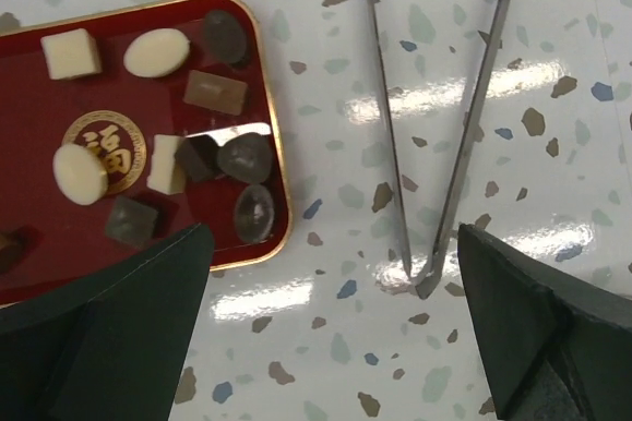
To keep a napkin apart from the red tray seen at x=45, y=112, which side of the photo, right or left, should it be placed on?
Right

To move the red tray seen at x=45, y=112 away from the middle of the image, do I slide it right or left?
Left

